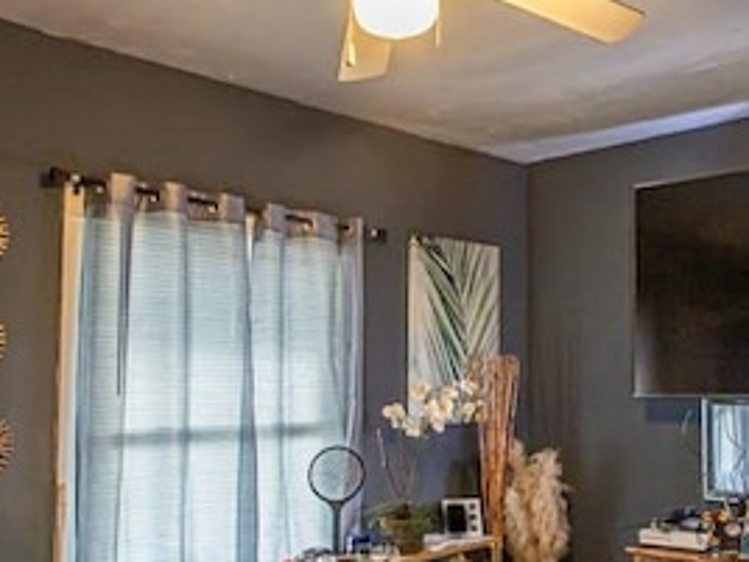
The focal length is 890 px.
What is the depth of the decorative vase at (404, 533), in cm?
345.5
